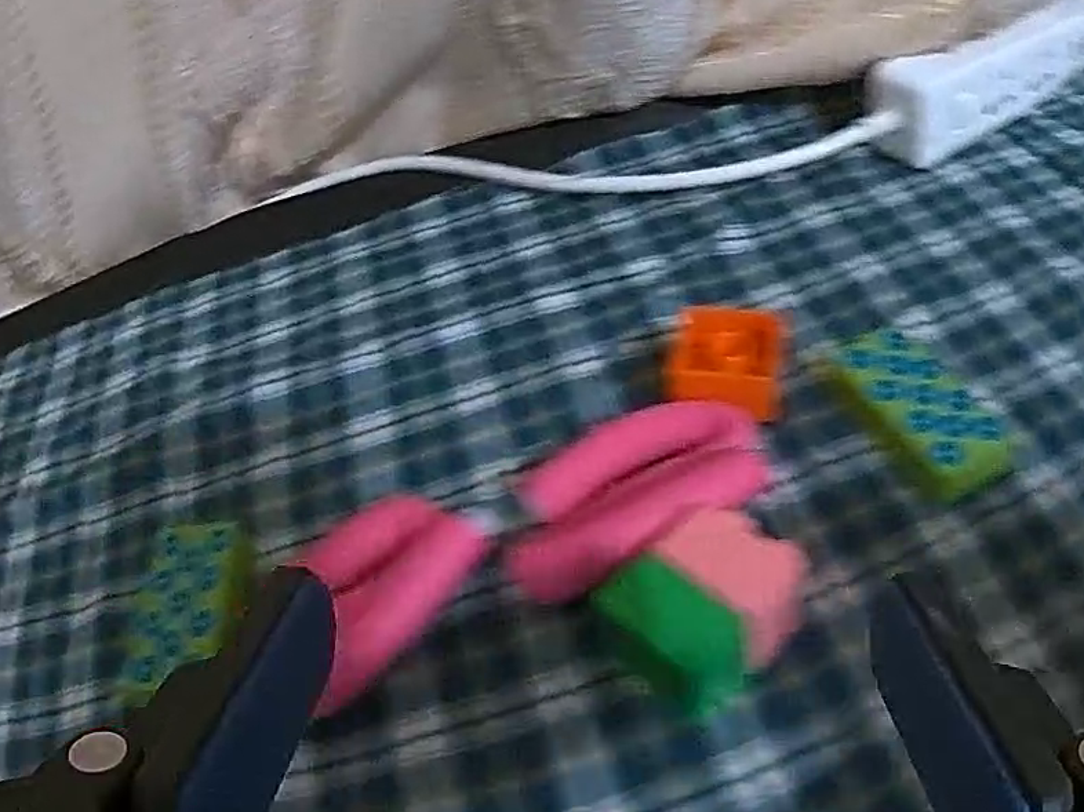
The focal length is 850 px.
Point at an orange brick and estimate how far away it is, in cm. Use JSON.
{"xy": [728, 352], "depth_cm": 26.8}
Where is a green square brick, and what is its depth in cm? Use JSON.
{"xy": [950, 445], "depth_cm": 22.9}
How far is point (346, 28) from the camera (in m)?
0.34
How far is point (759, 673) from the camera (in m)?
0.20
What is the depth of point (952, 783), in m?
0.08
